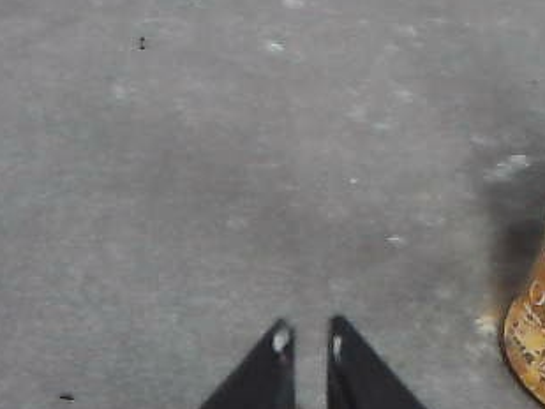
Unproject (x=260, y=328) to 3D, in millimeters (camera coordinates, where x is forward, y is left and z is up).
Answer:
(289, 4, -44)

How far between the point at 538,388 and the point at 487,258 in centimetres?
7.6

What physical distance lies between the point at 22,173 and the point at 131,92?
0.276 feet

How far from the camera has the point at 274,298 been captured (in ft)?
0.99

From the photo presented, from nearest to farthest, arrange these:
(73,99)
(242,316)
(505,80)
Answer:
(242,316) → (73,99) → (505,80)

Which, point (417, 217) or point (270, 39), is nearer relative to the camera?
point (417, 217)

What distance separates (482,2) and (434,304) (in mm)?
333

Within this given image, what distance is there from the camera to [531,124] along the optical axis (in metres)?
0.43

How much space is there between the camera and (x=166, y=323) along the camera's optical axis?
0.938ft

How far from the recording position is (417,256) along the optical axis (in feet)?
1.08

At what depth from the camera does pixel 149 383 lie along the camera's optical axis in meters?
0.27

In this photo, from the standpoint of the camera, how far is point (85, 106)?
0.39 metres

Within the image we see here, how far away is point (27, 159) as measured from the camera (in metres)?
0.35

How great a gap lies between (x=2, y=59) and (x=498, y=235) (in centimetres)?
26.3

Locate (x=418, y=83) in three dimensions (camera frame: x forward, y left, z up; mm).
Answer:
(456, -85, 70)

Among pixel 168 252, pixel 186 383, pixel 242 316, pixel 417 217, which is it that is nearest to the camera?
pixel 186 383

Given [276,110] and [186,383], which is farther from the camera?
[276,110]

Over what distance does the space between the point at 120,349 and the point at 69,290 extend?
1.34 inches

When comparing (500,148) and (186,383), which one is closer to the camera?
(186,383)

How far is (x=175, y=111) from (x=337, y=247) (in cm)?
12.0

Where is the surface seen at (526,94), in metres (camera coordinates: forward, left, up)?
(0.460, -0.149, 0.065)

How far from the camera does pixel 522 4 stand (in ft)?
1.90

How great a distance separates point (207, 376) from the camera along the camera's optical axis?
0.27 m
